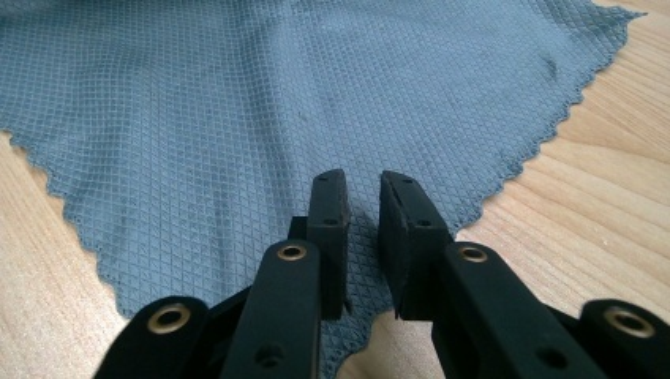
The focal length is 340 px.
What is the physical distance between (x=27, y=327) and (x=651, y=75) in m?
0.255

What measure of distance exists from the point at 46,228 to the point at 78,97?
58mm

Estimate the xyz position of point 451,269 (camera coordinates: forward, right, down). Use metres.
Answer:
(0.065, 0.022, 0.015)

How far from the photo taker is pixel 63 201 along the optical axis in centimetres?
11.5

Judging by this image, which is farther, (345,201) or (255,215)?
(255,215)

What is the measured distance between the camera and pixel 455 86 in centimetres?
14.8

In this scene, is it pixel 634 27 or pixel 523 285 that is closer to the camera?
pixel 523 285

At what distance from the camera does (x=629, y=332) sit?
53 millimetres

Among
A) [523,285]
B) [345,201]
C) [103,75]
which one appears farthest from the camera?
[103,75]

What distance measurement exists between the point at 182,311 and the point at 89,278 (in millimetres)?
64

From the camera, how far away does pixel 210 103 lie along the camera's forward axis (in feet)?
0.452

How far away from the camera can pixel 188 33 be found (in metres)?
0.157

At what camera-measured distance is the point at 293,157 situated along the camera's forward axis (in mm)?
122

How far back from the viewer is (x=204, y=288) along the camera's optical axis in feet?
0.289

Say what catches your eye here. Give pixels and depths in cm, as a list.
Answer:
- cloth (237, 95): 13.9 cm

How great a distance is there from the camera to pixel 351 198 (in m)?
0.102

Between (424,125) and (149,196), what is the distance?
0.104 m

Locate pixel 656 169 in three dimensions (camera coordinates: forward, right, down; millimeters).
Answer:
(129, 121, -7)
